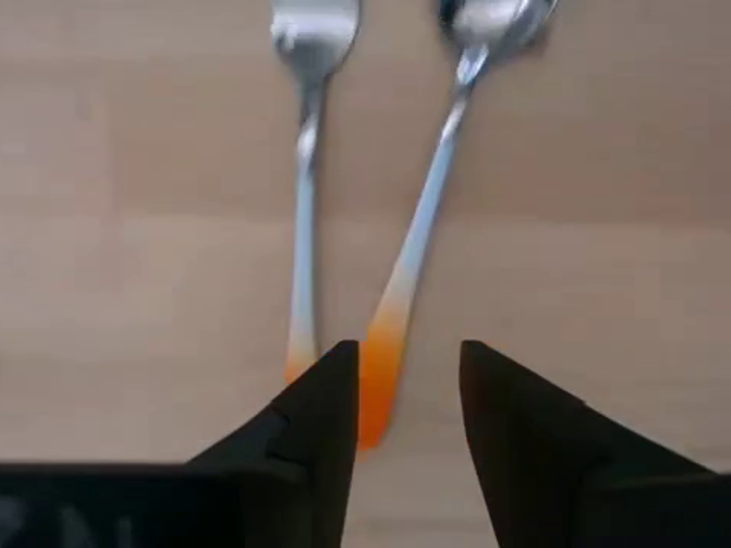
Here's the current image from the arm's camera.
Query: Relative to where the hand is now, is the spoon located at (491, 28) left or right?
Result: Right
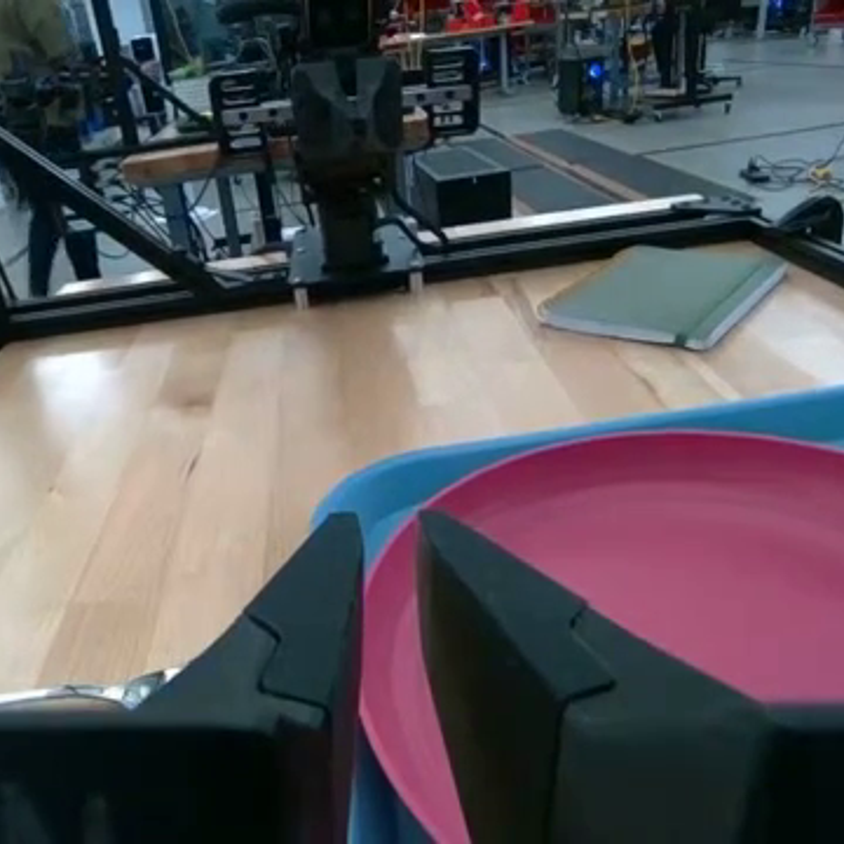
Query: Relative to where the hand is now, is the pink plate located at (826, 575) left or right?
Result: Right
